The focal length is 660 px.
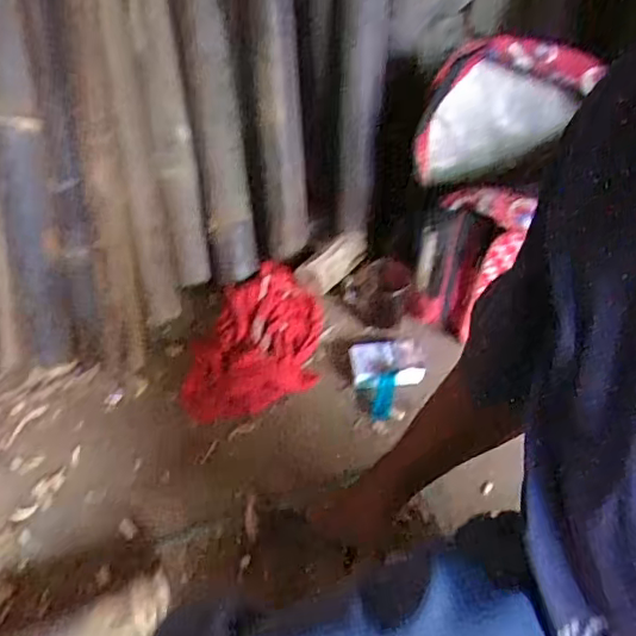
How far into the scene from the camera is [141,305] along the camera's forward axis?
37.58 inches

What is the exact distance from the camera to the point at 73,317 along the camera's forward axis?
94.7 centimetres

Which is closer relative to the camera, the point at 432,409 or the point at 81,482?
the point at 432,409

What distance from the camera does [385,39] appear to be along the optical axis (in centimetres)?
104.0

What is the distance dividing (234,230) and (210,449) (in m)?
0.326

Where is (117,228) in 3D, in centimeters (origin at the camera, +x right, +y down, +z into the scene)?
(-28.0, -12.5, 92.4)

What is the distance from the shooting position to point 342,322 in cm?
101.1

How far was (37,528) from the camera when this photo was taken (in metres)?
0.775

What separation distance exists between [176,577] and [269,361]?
0.308 meters

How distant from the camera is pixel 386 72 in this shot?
1.080 metres

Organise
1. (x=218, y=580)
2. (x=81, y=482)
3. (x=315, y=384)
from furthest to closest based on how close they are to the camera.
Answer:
(x=315, y=384) > (x=81, y=482) > (x=218, y=580)

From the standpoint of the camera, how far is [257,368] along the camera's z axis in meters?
0.912

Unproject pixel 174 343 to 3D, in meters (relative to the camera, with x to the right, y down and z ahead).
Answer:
(-0.212, 0.038, 0.979)

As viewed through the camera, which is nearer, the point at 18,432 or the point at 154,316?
the point at 18,432

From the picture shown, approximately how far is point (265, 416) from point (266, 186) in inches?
16.40

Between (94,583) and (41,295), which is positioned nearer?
(94,583)

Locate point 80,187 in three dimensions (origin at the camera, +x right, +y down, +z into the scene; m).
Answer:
(-0.328, -0.180, 0.913)

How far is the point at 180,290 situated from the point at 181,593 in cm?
43.2

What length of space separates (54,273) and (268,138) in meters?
0.382

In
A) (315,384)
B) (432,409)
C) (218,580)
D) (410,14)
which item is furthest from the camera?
(410,14)

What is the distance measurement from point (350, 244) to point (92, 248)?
1.311 feet

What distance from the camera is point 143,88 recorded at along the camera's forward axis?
3.424 feet

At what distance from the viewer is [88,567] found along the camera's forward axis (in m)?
0.739
